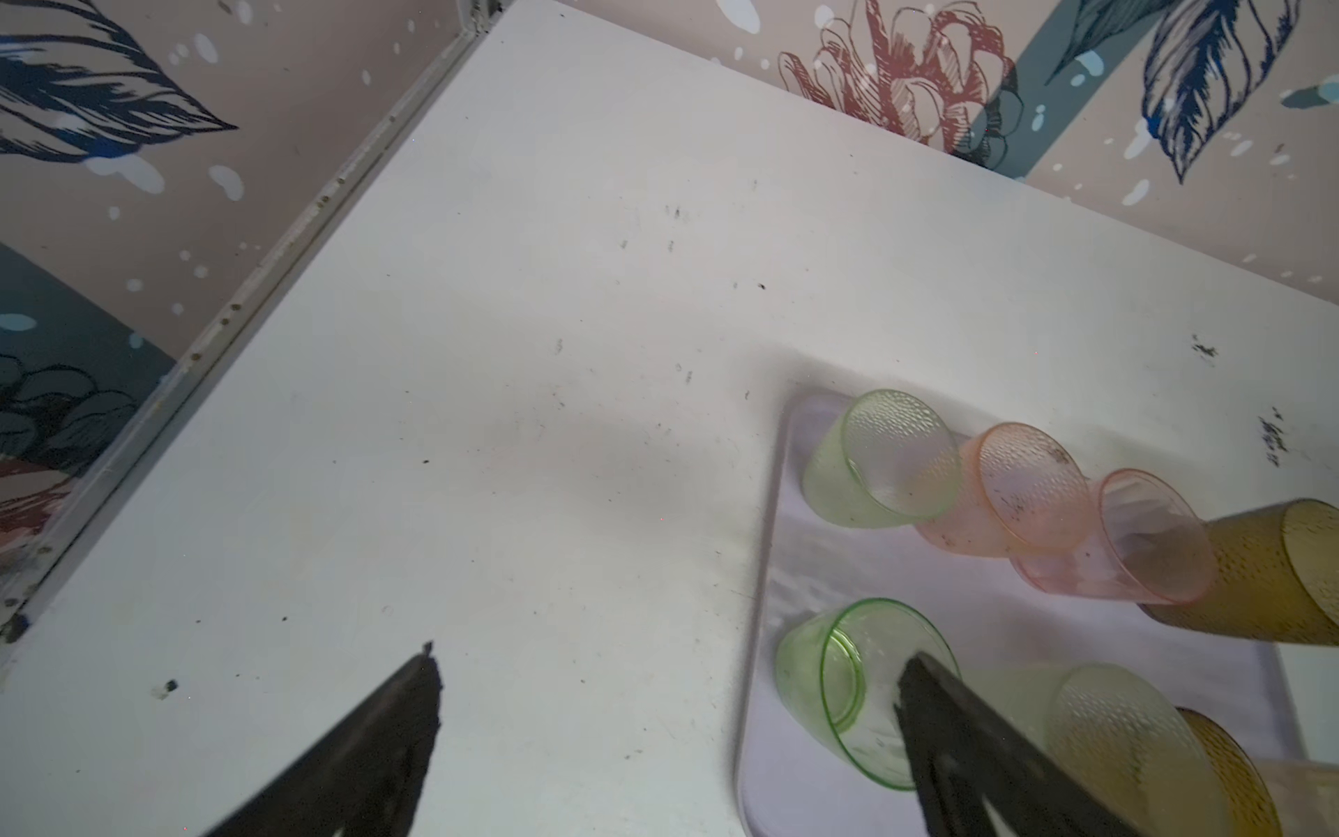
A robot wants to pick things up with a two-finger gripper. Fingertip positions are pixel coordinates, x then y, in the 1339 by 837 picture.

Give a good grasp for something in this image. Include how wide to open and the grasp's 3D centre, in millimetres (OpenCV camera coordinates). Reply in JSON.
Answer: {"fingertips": [[847, 585], [852, 792]], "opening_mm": 90, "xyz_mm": [97, 135, 249]}

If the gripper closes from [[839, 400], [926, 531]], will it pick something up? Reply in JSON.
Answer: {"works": true}

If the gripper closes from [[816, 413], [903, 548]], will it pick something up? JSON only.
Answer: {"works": true}

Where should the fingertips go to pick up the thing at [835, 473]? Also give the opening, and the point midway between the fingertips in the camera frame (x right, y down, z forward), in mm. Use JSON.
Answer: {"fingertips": [[833, 402], [918, 539]], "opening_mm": 90, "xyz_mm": [128, 35, 291]}

